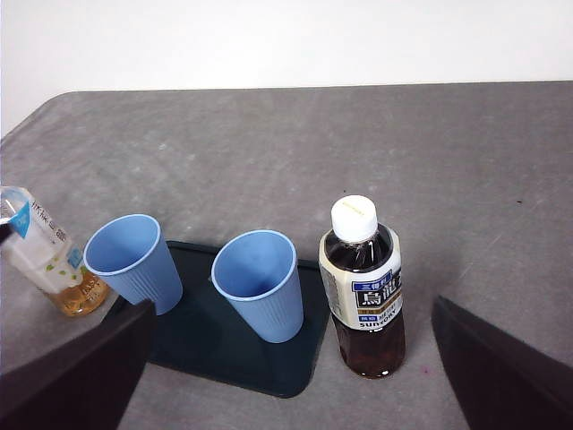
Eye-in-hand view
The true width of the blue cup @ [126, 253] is 7.6 cm.
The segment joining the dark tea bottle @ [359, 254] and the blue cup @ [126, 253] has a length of 30.9 cm.
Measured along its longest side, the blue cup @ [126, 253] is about 12.1 cm.
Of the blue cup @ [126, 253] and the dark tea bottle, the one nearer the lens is the dark tea bottle.
